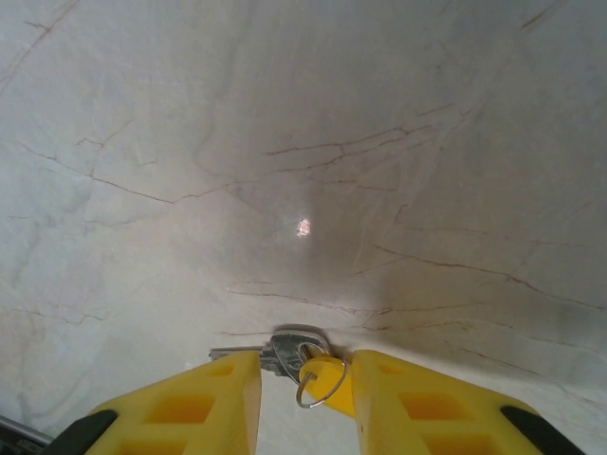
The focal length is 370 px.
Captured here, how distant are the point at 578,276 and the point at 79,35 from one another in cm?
11.8

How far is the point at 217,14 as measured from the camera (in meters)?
0.071

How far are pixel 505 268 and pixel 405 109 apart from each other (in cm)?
3.7

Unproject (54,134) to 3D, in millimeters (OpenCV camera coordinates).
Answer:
(-72, -28, 109)

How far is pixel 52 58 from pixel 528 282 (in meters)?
0.123

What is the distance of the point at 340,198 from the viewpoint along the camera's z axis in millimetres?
81

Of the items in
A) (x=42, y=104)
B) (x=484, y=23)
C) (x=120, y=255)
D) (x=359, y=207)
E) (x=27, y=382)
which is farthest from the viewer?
(x=27, y=382)

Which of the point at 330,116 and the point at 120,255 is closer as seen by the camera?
the point at 330,116

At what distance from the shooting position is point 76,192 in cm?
11.9

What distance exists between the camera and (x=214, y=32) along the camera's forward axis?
7.3 centimetres

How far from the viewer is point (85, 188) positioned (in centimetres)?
11.6

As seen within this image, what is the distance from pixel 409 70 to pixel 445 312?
0.173 feet

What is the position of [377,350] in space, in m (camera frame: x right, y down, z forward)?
(0.021, 0.032, 0.099)

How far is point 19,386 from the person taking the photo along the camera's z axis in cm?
26.6

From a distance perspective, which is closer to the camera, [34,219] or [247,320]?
[247,320]

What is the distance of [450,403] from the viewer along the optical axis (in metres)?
0.069

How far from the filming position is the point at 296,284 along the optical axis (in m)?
0.099

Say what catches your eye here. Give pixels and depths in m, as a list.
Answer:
- key [302,353]: 0.109 m
